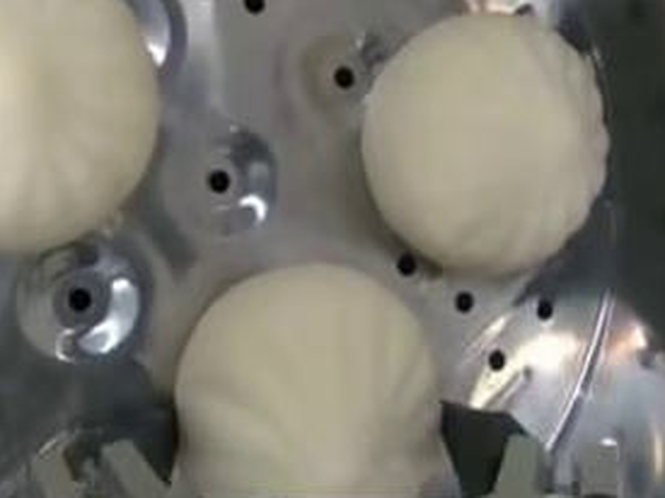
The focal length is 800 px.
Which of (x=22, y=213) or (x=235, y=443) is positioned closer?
(x=22, y=213)

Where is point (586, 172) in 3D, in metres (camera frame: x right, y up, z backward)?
(0.067, 0.020, -0.217)

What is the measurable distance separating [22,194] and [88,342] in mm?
51

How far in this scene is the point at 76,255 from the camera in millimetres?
205

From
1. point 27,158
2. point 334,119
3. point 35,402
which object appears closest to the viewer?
point 27,158

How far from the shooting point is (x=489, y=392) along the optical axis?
26.3cm

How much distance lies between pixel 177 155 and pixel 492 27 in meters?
0.091

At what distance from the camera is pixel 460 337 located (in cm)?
25.5

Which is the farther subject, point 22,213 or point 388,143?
point 388,143

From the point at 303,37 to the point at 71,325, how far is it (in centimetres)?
10.4

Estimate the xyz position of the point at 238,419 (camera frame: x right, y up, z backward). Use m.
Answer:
(-0.027, -0.048, -0.225)

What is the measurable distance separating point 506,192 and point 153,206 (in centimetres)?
9.3

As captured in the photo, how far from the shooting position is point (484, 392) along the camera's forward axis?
0.263 metres

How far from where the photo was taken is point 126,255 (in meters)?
0.211

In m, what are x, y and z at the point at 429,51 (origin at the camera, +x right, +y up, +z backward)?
(0.025, 0.052, -0.212)

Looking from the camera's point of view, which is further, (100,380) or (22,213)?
(100,380)

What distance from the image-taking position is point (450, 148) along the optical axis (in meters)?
0.206

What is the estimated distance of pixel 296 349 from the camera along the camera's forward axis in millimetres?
229

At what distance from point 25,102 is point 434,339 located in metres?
0.143

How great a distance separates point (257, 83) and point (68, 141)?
0.224ft

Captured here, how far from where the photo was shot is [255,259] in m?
0.222

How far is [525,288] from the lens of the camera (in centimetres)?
24.8

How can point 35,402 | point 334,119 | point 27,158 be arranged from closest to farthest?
1. point 27,158
2. point 35,402
3. point 334,119
